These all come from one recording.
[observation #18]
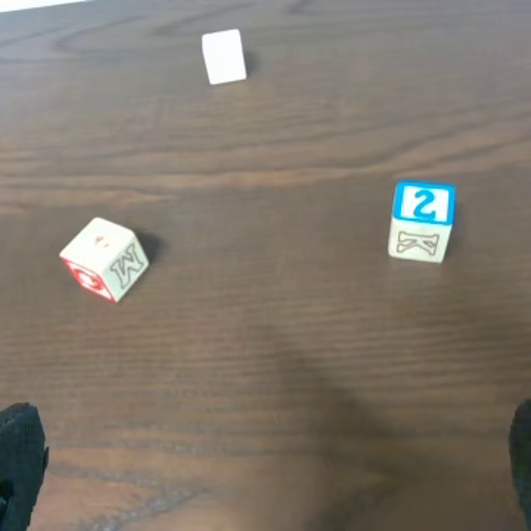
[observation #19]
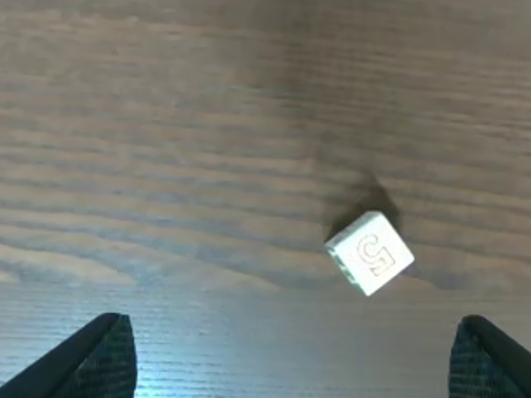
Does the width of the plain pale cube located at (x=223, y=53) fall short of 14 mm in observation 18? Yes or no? No.
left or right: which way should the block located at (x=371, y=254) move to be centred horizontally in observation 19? left
